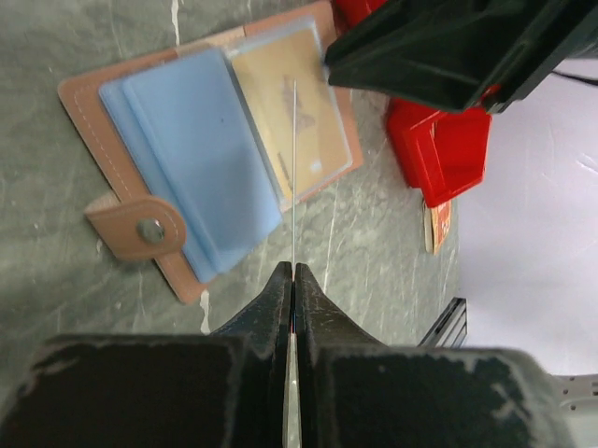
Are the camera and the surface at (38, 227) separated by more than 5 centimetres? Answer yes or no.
Yes.
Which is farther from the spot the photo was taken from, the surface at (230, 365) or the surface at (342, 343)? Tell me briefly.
I think the surface at (342, 343).
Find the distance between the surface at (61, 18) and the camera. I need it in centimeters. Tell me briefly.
It's roughly 13.1 centimetres from the lens.
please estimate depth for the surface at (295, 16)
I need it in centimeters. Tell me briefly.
I'd say 19.9 centimetres.
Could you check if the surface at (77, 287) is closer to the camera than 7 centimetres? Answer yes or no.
No.
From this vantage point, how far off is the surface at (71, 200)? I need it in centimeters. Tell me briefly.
13.5 centimetres or so.
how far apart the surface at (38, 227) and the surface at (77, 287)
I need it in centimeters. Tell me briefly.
2.6 centimetres
